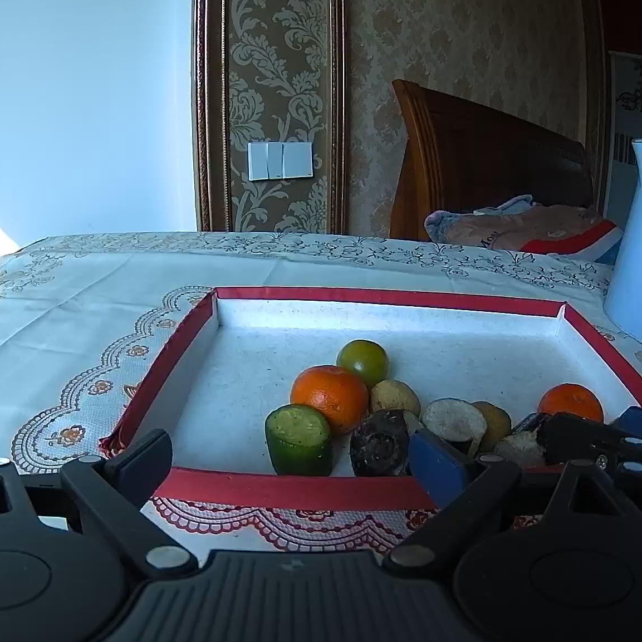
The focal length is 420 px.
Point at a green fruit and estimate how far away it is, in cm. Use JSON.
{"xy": [297, 430], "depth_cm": 19.6}
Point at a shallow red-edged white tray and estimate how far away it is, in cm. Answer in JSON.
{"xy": [229, 364], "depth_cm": 29.9}
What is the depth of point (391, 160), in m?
1.183
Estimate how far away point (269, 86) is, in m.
0.838
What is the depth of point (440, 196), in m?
1.143
